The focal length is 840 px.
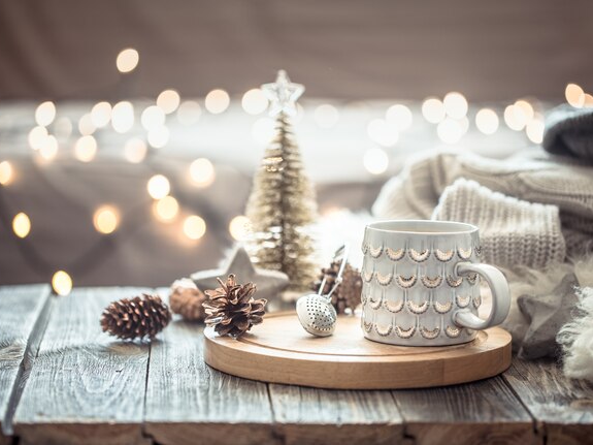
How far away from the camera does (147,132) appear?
1.74 m

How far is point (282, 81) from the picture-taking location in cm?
112

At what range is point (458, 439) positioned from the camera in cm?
69

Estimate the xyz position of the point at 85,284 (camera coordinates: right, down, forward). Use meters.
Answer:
(-0.44, 0.13, 1.75)

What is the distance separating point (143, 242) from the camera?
68.8 inches

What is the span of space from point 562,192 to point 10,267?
3.82 ft

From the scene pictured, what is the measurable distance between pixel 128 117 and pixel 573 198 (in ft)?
3.36

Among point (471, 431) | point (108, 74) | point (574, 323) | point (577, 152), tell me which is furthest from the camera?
point (108, 74)

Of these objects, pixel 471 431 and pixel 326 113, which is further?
pixel 326 113

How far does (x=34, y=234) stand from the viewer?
1.71 meters

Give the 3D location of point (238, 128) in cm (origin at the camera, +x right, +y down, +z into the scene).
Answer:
(-12, -20, 177)

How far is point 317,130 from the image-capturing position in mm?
1798

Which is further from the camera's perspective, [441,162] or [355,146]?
[355,146]

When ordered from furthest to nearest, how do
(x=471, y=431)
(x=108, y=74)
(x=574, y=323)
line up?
(x=108, y=74), (x=574, y=323), (x=471, y=431)

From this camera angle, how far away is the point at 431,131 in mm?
1794

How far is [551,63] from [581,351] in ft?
3.56

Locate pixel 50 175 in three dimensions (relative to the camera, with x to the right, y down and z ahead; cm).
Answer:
(-49, -9, 169)

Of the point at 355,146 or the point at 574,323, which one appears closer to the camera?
the point at 574,323

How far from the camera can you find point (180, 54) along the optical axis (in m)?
1.73

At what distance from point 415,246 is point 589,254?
0.94ft

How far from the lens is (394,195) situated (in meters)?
1.16

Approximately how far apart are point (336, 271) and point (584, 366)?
323mm

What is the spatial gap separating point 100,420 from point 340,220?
63 cm
